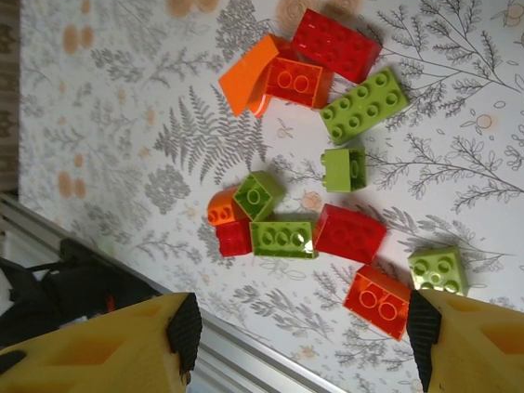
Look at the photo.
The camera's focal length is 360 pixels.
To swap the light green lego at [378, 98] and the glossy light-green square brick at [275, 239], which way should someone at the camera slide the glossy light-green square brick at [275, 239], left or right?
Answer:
right
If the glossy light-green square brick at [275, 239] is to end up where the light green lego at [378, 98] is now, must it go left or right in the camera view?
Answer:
right
